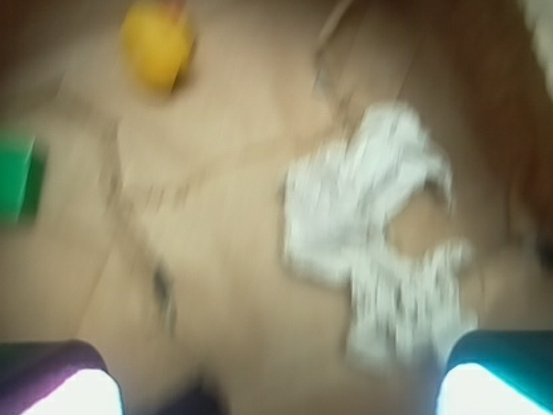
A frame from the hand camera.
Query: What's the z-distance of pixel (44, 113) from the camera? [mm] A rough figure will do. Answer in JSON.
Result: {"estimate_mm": 183}
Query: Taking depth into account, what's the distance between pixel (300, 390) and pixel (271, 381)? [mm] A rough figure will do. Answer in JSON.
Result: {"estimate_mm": 13}
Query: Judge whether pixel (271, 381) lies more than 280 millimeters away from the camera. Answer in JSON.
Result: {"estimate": false}
